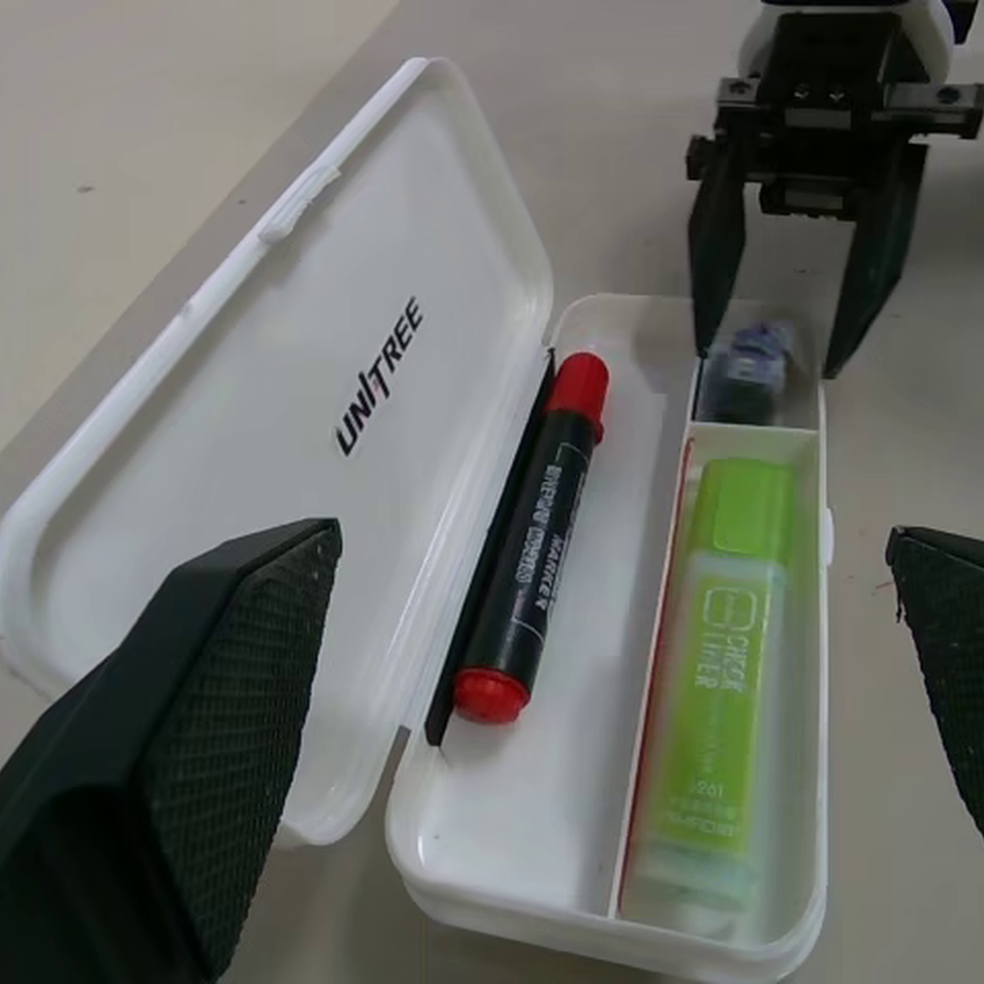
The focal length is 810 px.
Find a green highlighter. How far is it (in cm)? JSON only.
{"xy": [693, 859], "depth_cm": 15.0}
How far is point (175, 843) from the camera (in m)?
0.06
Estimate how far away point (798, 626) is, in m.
0.19
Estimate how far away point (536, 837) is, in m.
0.16
